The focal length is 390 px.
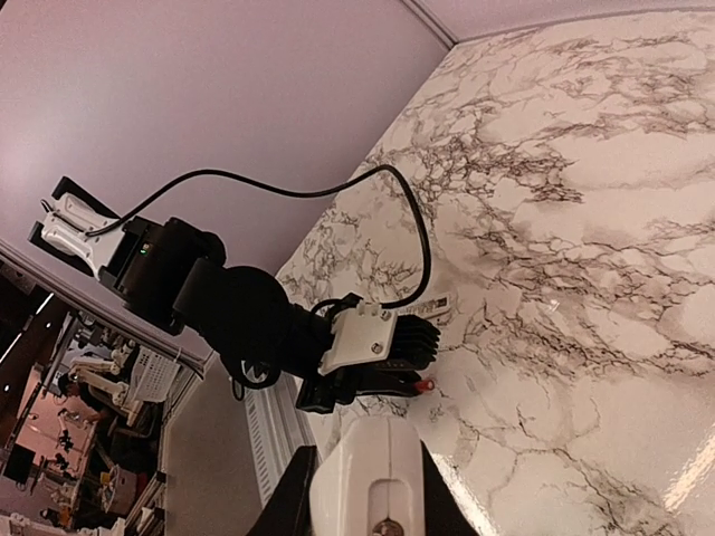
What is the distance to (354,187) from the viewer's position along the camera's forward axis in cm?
75.6

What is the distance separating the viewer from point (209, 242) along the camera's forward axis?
29.4 cm

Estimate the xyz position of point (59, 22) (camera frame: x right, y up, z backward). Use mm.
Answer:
(-618, 518, -544)

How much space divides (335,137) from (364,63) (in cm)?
19.0

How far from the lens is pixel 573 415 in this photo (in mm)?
224

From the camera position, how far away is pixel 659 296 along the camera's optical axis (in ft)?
0.695

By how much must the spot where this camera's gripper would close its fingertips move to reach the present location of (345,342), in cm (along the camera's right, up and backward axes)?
(-0.5, -0.6, -19.0)

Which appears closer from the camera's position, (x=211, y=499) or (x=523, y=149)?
(x=523, y=149)

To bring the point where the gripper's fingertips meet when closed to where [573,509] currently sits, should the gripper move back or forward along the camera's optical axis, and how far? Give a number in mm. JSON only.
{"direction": "forward", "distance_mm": 91}

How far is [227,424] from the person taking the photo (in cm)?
63.7

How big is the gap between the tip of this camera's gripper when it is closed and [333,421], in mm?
357

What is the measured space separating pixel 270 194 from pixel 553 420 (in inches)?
28.39

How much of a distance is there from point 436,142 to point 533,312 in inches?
14.71

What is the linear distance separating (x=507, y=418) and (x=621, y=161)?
0.254 metres

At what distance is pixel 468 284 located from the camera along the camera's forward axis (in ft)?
1.245

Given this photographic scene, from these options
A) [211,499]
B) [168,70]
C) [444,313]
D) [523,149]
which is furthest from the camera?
[168,70]

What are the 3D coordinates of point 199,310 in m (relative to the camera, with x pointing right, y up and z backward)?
(-0.087, -0.027, -0.212)

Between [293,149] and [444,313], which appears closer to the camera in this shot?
[444,313]

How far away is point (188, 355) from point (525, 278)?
0.826m

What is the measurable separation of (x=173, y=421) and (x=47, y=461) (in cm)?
299.9

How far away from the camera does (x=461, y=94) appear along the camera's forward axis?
1.998 feet

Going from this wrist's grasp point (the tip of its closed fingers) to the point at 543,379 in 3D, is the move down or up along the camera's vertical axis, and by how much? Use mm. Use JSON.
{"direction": "down", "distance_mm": 36}

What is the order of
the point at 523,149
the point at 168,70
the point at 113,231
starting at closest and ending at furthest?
1. the point at 113,231
2. the point at 523,149
3. the point at 168,70

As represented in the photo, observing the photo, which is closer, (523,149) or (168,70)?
(523,149)

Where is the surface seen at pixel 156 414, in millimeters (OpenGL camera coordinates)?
(-715, -557, -1240)

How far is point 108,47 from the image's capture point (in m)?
0.607

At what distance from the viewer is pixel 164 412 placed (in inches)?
40.87
